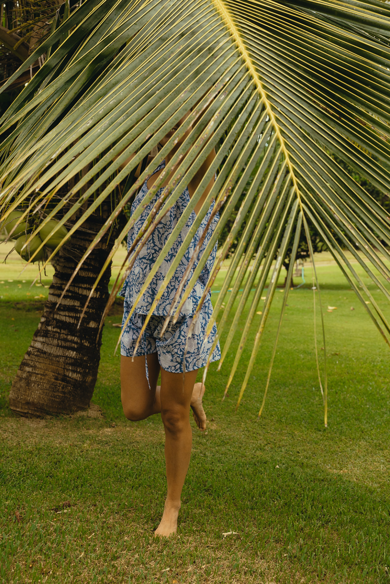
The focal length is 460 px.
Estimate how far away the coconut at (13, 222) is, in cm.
319.7
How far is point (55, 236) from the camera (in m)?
3.199
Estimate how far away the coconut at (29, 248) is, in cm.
315.6
